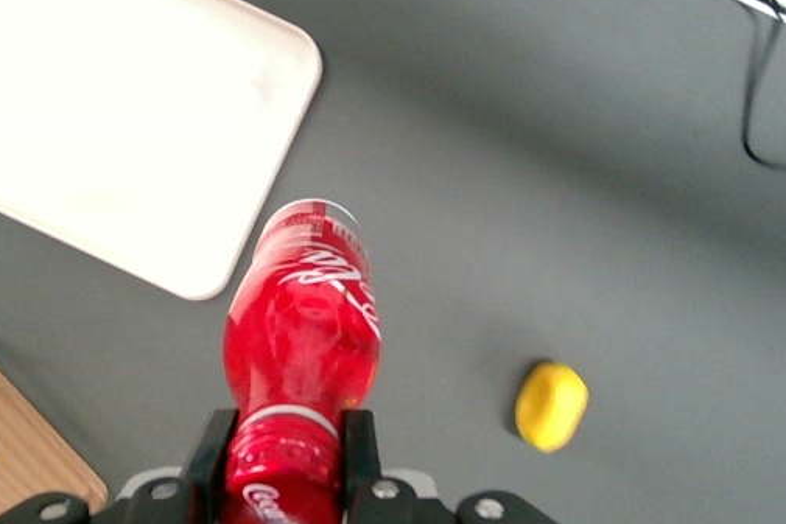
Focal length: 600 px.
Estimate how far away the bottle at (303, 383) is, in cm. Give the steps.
Real size ≈ 4.0 cm
Edges: (227, 382), (370, 384)
Size in the image = sqrt((370 - 227)^2 + (384 - 382)^2) = 143 px
Depth = focal length * real size / size in the image = 600 * 4.0 / 143 = 16.8 cm
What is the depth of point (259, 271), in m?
0.19
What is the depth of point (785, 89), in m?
0.54
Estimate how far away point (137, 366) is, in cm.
59.1
